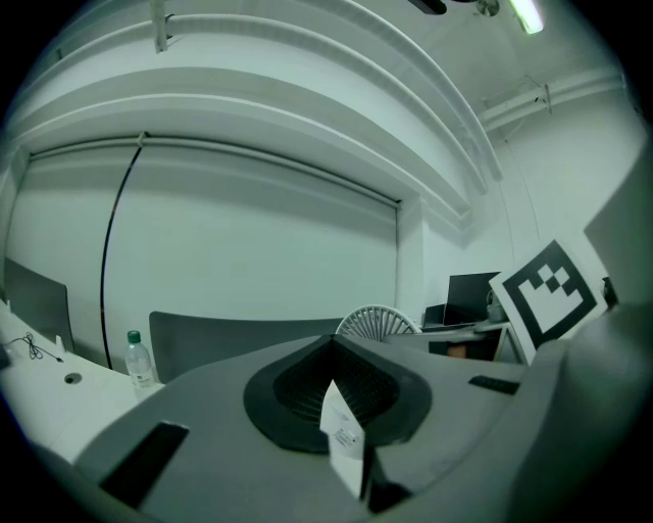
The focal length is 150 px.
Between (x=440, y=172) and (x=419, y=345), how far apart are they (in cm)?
146.4

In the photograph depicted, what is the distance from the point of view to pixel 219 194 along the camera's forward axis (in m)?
0.616

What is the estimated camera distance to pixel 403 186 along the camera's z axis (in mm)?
945

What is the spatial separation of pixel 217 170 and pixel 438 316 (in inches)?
61.82

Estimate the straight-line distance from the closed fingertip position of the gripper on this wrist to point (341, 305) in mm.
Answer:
780

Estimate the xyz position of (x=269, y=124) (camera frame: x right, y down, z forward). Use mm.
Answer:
(-266, -622, 547)

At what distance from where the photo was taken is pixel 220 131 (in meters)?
0.543

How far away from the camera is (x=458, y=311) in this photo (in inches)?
30.45

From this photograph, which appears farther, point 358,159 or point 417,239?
point 417,239

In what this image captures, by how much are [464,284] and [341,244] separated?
2.689 feet

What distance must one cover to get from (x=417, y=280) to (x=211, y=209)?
1237 millimetres

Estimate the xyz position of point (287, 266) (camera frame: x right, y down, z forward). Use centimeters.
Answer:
(-19.9, 3.2, 74.1)

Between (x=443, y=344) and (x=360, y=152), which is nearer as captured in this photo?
(x=443, y=344)

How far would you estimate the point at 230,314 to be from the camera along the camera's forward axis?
0.603 metres

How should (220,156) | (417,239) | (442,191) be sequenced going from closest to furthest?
(220,156)
(417,239)
(442,191)

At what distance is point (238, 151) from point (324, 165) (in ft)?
1.614

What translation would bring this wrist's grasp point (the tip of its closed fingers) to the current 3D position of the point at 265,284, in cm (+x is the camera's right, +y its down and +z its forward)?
(-29.8, 6.3, 57.8)

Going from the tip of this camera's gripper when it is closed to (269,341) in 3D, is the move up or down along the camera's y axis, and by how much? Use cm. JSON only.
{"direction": "down", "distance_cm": 19.6}

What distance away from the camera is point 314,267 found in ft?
2.642

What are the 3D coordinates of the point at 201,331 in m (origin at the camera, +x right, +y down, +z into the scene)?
(-0.346, 0.197, 0.330)

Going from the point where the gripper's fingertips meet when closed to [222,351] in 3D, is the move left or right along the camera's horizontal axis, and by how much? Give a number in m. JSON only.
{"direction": "left", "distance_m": 0.307}

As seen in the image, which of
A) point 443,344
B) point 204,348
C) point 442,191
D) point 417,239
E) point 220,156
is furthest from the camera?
point 442,191

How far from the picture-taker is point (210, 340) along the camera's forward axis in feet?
1.114

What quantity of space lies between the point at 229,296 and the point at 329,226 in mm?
625

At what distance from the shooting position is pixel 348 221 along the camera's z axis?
93.1cm

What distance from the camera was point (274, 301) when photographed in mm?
700

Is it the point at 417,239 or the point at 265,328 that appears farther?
the point at 417,239
